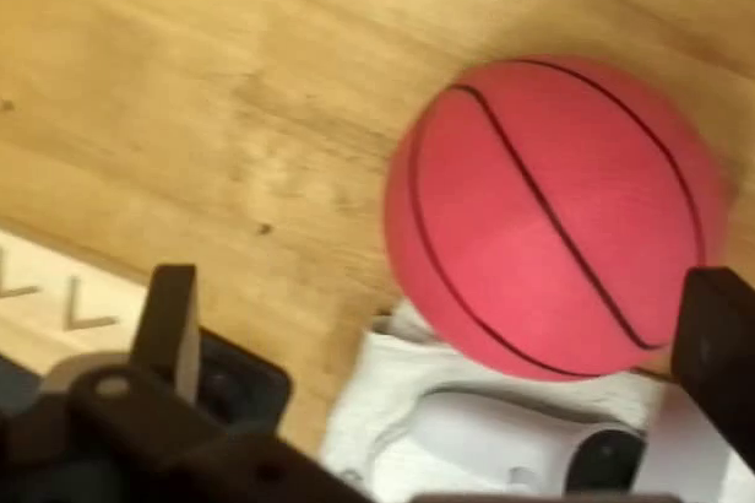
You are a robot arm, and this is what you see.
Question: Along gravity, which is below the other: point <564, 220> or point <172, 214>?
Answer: Point <172, 214>.

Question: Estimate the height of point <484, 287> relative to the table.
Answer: About 9.5 cm.

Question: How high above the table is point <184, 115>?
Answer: About 0.0 cm.

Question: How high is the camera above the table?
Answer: About 39.1 cm.

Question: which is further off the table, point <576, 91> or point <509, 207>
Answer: Point <509, 207>.

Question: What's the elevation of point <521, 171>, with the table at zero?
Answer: About 8.7 cm.

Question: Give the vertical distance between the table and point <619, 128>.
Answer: About 7.0 cm.

